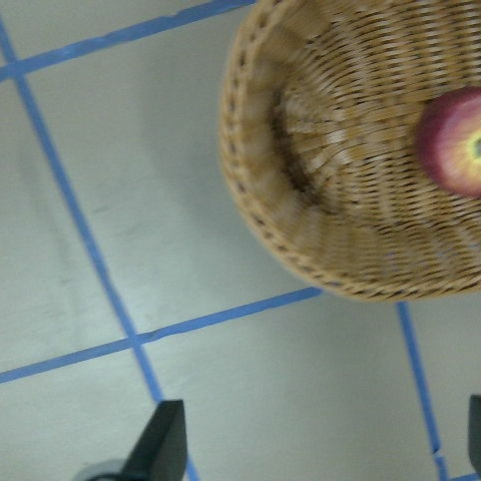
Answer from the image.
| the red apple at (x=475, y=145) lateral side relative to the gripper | right |
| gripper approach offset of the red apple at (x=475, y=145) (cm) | 14.8 |
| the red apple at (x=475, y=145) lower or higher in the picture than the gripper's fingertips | higher |
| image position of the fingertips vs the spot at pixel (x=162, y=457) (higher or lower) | higher |
